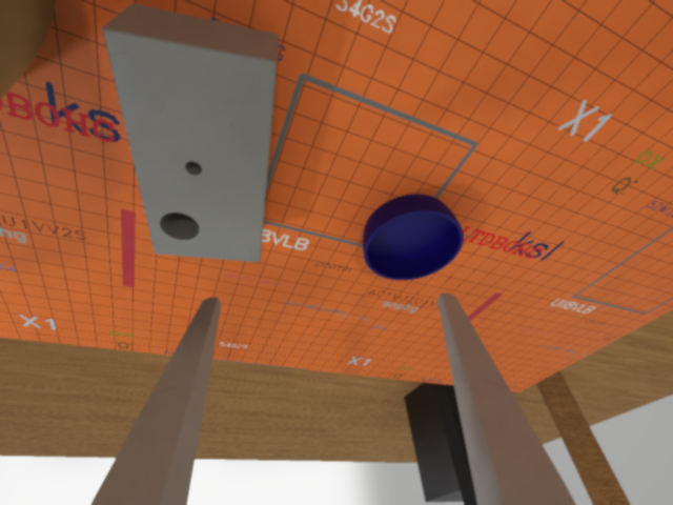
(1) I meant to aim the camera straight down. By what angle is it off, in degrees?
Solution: 47
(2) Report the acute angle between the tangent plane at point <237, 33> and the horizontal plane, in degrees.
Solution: 90
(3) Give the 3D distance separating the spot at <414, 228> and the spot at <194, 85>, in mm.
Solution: 135
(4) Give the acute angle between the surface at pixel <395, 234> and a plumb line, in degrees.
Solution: 90
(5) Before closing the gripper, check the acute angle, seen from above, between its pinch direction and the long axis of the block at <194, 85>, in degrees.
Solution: 78
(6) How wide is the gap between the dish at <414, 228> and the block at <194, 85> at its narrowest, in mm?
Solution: 55
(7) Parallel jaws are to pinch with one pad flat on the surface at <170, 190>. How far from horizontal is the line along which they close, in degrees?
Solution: 90
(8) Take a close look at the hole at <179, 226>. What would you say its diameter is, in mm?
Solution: 17
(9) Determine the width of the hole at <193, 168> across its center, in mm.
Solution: 6
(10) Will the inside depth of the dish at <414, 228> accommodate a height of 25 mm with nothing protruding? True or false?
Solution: False
